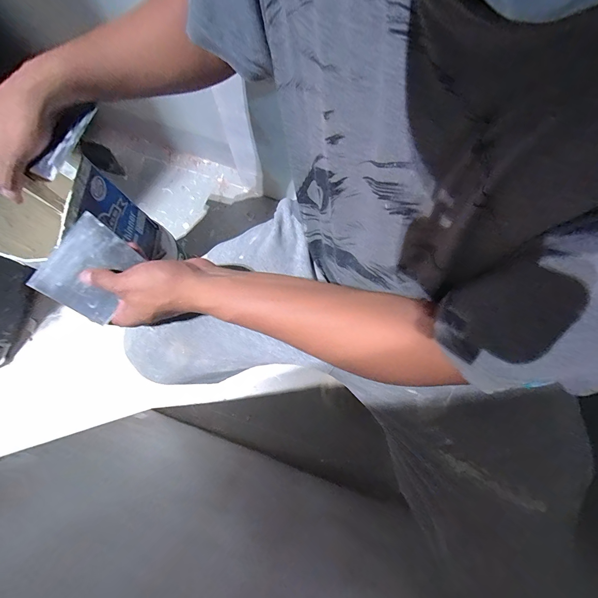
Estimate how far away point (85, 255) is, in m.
0.34
